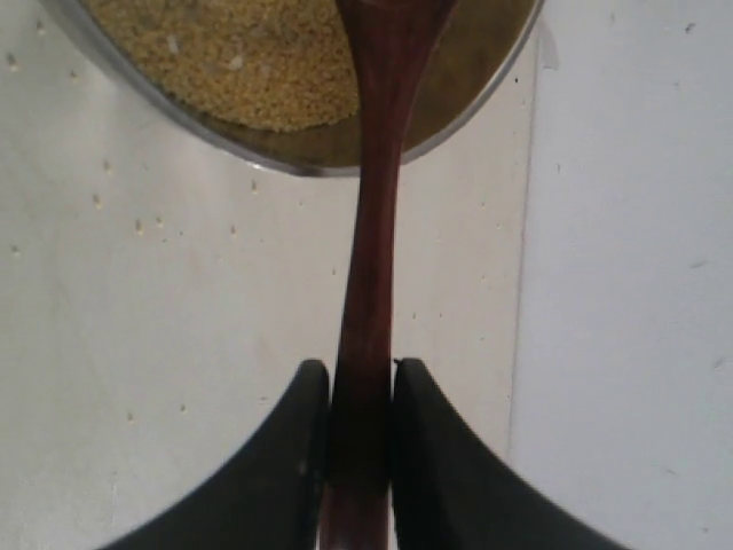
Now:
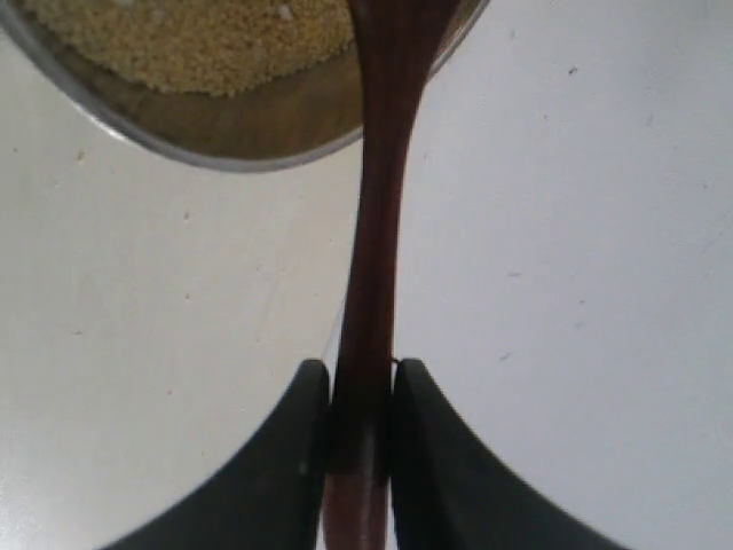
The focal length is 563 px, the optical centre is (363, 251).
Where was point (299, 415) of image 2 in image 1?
on the gripper
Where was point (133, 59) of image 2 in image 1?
[256, 110]
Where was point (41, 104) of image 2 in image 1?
[208, 185]
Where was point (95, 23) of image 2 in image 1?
[219, 88]
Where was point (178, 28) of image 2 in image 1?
[285, 75]
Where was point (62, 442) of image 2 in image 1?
hidden
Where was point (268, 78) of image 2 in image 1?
hidden
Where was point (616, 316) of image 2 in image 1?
out of view
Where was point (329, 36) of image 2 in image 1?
hidden
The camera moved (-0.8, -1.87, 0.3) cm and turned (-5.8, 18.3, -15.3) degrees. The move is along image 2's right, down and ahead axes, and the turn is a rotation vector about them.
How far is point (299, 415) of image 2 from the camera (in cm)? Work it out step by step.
In image 1: it moves with the camera, so can't triangulate
Depth by eye ≈ 9.1 cm
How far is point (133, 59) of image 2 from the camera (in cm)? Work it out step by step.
In image 1: (256, 110)
Lens distortion: small
Without the rotation = (256, 110) rotated by (5.8, -18.3, 15.3) degrees = (103, -25)
Shift in y = -25 - 59 = -84 px
Pixels from centre = -25 - 251 = -276 px
Depth = (focal length × move down - pixels from centre × move ahead) / shift = (563 × (-1.87) - (-276) × 0.3) / (-84) = (-1052.81 - (-82.8)) / (-84) = -970.01 / (-84) = 11.5 cm
